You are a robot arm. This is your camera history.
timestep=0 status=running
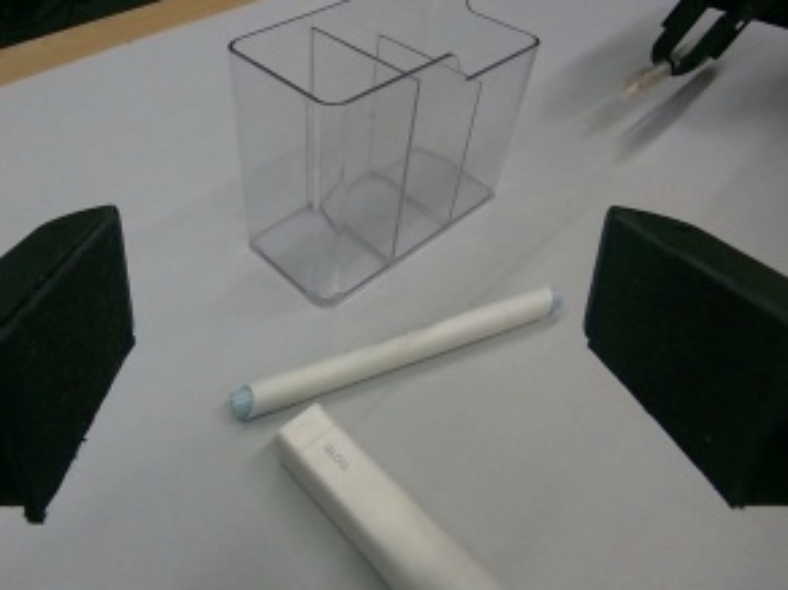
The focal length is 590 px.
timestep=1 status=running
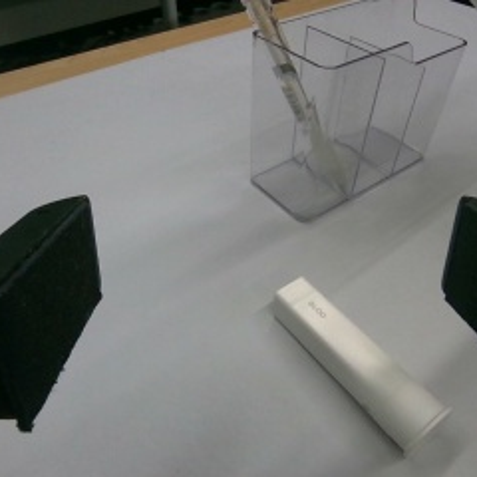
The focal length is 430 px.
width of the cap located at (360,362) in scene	24 mm
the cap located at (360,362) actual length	87 mm
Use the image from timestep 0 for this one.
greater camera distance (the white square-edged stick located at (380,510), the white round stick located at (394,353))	the white round stick
